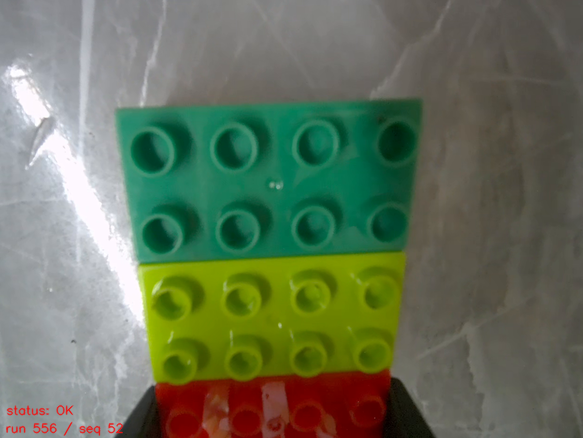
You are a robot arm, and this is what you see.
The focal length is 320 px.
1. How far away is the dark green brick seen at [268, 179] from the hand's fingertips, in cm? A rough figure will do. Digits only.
7
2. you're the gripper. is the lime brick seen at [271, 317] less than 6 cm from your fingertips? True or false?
True
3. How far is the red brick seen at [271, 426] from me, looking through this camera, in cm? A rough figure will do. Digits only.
8
